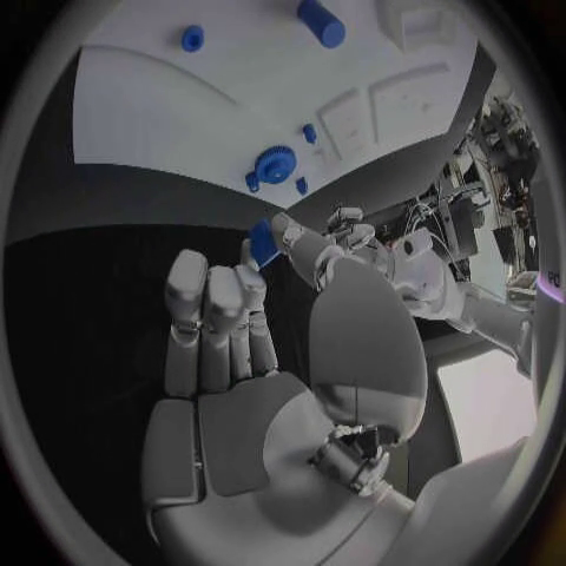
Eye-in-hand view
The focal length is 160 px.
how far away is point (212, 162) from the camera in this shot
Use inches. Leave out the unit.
6.8
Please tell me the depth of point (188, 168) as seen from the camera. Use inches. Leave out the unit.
6.4
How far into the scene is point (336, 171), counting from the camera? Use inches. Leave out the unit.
10.6
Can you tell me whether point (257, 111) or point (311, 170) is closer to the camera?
point (257, 111)
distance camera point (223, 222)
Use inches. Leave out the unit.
14.1
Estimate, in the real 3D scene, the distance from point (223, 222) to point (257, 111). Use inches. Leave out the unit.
10.2
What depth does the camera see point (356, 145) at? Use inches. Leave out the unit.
7.6
